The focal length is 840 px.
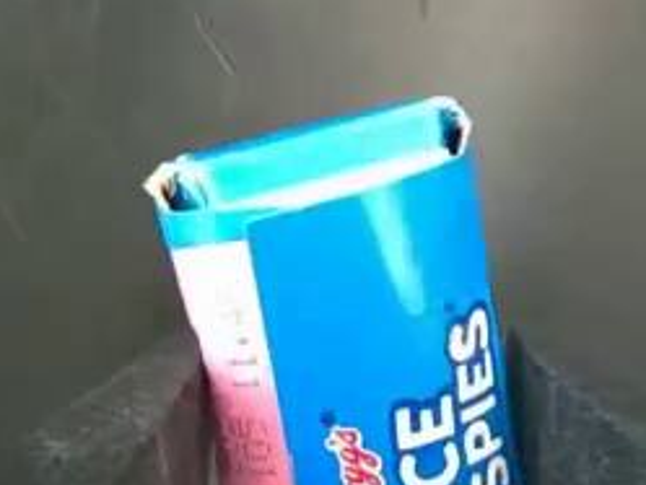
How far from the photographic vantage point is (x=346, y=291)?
0.293ft

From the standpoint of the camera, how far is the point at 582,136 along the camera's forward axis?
22.3 centimetres

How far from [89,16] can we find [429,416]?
171mm

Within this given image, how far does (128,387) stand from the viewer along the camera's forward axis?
85 millimetres

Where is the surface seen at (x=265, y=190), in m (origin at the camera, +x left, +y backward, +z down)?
(0.006, -0.090, -0.006)

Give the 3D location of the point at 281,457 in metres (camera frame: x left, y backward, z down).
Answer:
(0.005, -0.093, 0.024)

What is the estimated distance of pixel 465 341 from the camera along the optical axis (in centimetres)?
9.4

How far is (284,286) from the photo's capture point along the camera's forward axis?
0.090 metres

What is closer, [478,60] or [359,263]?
[359,263]

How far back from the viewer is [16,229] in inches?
8.79

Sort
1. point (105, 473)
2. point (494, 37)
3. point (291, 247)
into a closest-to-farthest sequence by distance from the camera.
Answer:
point (105, 473)
point (291, 247)
point (494, 37)

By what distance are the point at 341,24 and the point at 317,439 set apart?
15.3cm

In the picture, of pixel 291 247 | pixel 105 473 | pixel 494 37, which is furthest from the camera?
pixel 494 37

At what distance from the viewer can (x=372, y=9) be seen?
223 millimetres

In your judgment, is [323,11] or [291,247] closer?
[291,247]

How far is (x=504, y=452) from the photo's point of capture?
0.097 metres

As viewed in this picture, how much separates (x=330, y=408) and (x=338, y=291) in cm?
1.3

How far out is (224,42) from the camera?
8.78 inches

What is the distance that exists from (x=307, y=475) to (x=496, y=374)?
0.080 feet

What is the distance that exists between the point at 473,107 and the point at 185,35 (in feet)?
0.260

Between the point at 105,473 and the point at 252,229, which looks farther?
the point at 252,229

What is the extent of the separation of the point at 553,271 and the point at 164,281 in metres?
0.103

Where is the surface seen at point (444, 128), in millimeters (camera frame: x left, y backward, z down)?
(-14, -95, -13)
